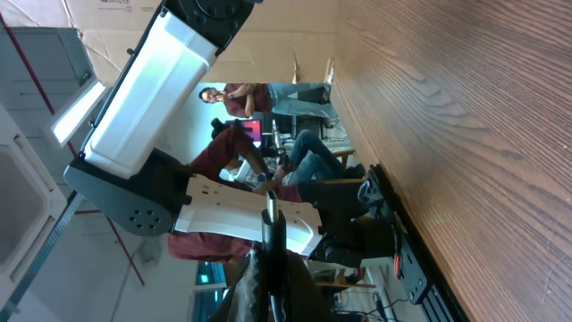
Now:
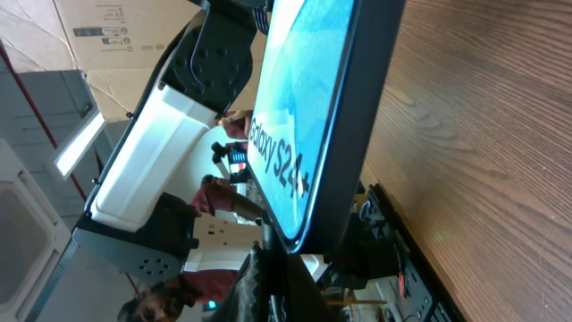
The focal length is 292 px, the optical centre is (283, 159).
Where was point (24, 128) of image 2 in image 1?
[21, 92]
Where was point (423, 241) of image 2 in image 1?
[421, 224]
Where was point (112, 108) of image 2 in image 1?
[109, 72]
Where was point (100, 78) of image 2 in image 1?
[97, 38]
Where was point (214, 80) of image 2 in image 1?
moved
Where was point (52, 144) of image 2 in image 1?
[49, 110]
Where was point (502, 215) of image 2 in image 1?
[511, 197]
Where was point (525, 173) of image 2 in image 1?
[542, 153]
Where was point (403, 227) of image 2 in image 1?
[402, 209]
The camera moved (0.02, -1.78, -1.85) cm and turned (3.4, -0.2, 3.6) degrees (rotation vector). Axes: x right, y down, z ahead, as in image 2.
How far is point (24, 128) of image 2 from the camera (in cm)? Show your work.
Same point in image 1: (21, 92)
Lens distortion: small
Without the rotation = (21, 92) rotated by (-3.4, 0.2, -3.6) degrees = (22, 126)
Shift in x = 22 - 24 = -2 px, too small to triangulate
Depth by eye: about 323.4 cm
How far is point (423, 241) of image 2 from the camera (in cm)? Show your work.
Same point in image 1: (421, 224)
Lens distortion: small
Without the rotation = (421, 224) rotated by (-3.4, 0.2, -3.6) degrees = (429, 234)
Shift in y = 234 - 241 = -7 px, too small to triangulate
Depth by eye: about 45.3 cm
